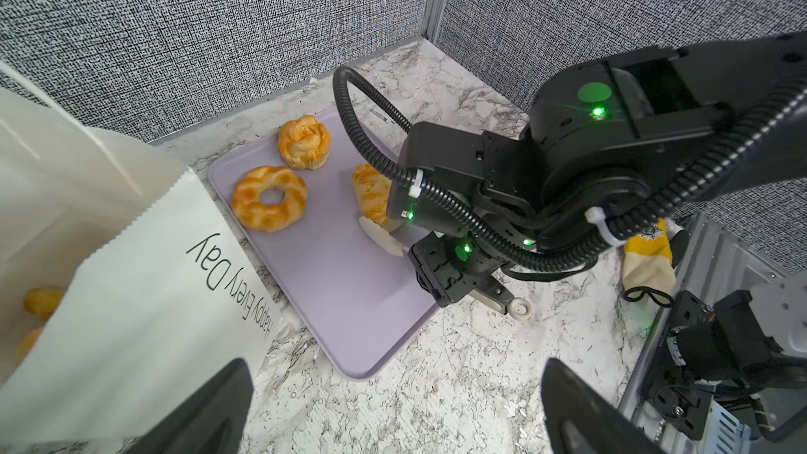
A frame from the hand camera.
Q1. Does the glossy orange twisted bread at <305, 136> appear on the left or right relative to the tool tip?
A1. left

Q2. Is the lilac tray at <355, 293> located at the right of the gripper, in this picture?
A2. Nope

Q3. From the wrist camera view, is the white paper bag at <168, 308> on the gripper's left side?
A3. Yep

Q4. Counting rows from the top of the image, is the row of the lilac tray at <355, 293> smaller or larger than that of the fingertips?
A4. Smaller

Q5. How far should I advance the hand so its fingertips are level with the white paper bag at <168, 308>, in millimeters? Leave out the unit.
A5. 63

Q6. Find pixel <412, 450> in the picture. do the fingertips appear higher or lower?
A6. Higher

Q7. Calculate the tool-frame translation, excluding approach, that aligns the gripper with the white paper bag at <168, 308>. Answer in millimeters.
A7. left: 124, down: 34

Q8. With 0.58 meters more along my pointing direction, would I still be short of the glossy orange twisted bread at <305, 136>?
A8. Nope

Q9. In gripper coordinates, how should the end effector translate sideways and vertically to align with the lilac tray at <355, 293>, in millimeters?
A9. left: 46, down: 188

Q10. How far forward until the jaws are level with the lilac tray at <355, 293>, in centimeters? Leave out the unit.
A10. 24.3

